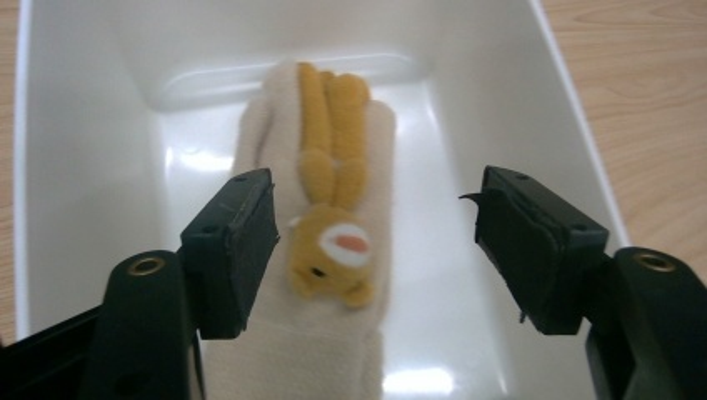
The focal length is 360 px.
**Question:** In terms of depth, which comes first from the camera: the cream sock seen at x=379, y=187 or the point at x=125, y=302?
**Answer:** the point at x=125, y=302

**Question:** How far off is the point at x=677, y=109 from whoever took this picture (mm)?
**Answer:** 285 millimetres

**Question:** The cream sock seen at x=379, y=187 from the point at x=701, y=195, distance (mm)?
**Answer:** 253 millimetres

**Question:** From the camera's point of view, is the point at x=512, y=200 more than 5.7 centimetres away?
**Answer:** yes

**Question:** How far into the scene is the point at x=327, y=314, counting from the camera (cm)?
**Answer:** 18.5 centimetres

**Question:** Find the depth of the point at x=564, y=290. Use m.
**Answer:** 0.074 metres

